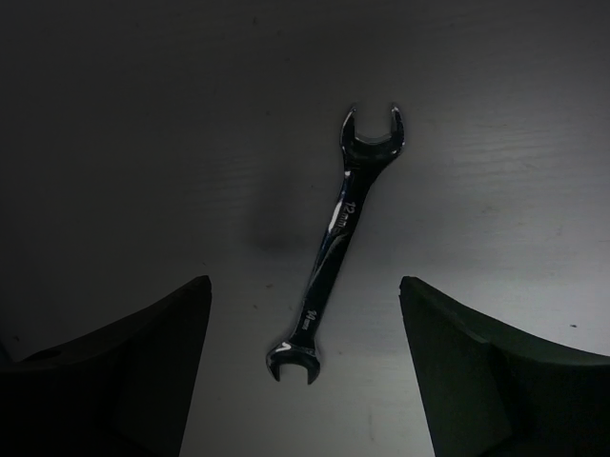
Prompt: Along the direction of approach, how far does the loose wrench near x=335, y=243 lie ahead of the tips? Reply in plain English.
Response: 2.3 centimetres from the fingertips.

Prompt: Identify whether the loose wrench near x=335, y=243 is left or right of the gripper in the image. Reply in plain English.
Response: Right!

